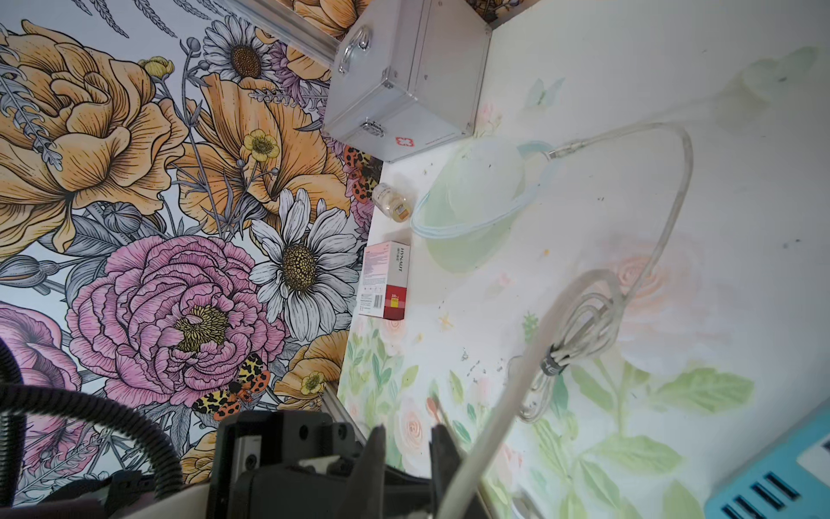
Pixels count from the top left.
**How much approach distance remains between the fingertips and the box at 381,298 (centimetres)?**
38.3 centimetres

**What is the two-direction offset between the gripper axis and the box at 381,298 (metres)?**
Left by 0.050 metres and down by 0.185 metres

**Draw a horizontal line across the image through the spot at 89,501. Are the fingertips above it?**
Yes

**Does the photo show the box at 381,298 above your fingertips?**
Yes

